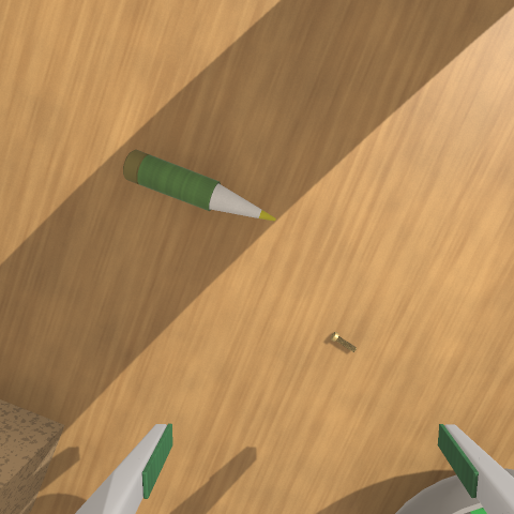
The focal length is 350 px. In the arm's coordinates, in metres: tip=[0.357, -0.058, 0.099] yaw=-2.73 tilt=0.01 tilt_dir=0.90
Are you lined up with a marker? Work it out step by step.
Marker: at (186, 185)
Where the gripper would land: (298, 341)
Gap right in the picture: about -0.067 m
Gap up in the picture: about 0.100 m
Picture right, in the arm's axes = (cos(yaw), sin(yaw)) = (cos(-2.73), sin(-2.73)) = (-0.916, -0.400)
Picture up, in the arm's axes = (-sin(yaw), cos(yaw)) = (0.400, -0.916)
Move = gap right * picture right + gap up * picture up = -0.067 * (-0.916, -0.400) + 0.100 * (0.400, -0.916) = (0.101, -0.065) m
New position = tip + move = (0.357, -0.058) + (0.101, -0.065) = (0.458, -0.123) m
Distance to move = sqrt(0.101^2 + (-0.065)^2) = 0.120 m
Lined up (within 0.02 m)? 0.120 >= 0.02, so no
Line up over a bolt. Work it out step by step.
Bolt: at (343, 342)
Where the gripper would land: (298, 341)
Gap right in the picture: about 0.028 m
Gap up in the picture: about 0.002 m
Picture right, in the arm's axes = (cos(yaw), sin(yaw)) = (cos(-2.73), sin(-2.73)) = (-0.916, -0.400)
Picture up, in the arm's axes = (-sin(yaw), cos(yaw)) = (0.400, -0.916)
Move = gap right * picture right + gap up * picture up = 0.028 * (-0.916, -0.400) + 0.002 * (0.400, -0.916) = (-0.025, -0.013) m
New position = tip + move = (0.357, -0.058) + (-0.025, -0.013) = (0.332, -0.071) m
Distance to move = sqrt((-0.025)^2 + (-0.013)^2) = 0.028 m
Lined up to begin with (within 0.02 m)? 0.028 >= 0.02, so no
